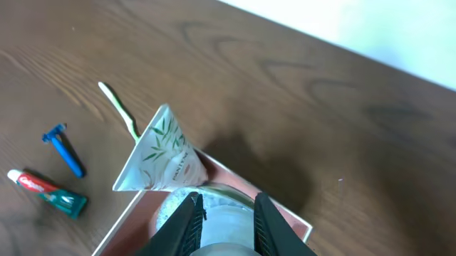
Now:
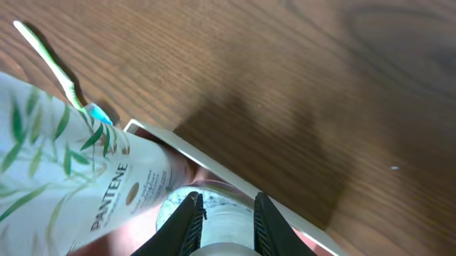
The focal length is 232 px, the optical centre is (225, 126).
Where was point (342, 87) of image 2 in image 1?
[305, 128]
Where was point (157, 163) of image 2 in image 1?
[196, 161]
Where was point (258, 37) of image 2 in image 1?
[253, 96]
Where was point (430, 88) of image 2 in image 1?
[360, 129]
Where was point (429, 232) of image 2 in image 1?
[364, 222]
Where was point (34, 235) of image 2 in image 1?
[161, 172]
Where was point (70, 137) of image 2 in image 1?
[177, 136]
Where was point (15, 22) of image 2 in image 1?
[99, 83]
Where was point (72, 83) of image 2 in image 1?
[132, 121]
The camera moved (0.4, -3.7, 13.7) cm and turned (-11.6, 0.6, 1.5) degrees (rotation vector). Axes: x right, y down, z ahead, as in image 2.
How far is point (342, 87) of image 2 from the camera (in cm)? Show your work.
Same point in image 1: (305, 128)
Lens distortion: small
Without the rotation = (305, 128) rotated by (11.6, -0.6, -1.5) degrees = (303, 78)
Parallax in x = 303 − 342 = -39 px
Pixels from centre = 303 − 225 = 78 px
Depth = (focal length × move right − pixels from centre × move ahead) / parallax = (232 × 0.4 − 78 × 13.7) / (-39) = (92.8 − 1068.6) / (-39) = -975.8 / (-39) = 25.0 cm
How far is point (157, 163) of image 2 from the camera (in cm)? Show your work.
Same point in image 1: (196, 161)
Lens distortion: small
Without the rotation = (196, 161) rotated by (11.6, -0.6, -1.5) degrees = (194, 115)
Parallax in y = 115 − 163 = -48 px
Pixels from centre = 115 − 126 = -11 px
Depth = (focal length × move down − pixels from centre × move ahead) / parallax = (232 × (-3.7) − (-11) × 13.7) / (-48) = (-858.4 − (-150.7)) / (-48) = -707.7 / (-48) = 14.7 cm
